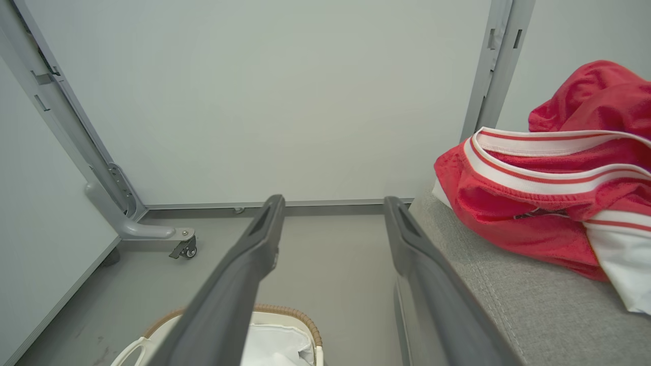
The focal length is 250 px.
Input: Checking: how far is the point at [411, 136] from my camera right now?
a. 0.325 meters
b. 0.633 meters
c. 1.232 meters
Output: b
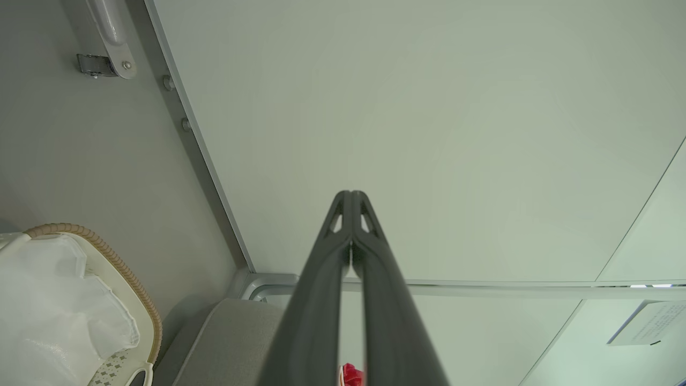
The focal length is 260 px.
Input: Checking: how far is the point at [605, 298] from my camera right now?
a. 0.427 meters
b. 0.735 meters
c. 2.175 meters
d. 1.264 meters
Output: b
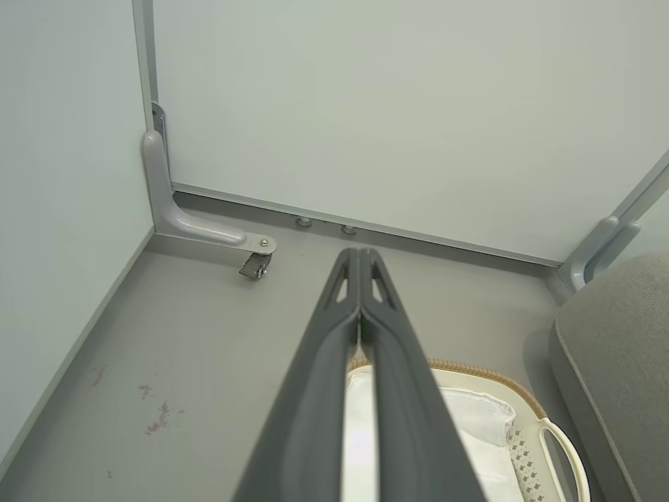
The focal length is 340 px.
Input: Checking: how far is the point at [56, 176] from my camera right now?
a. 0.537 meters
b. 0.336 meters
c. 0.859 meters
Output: b
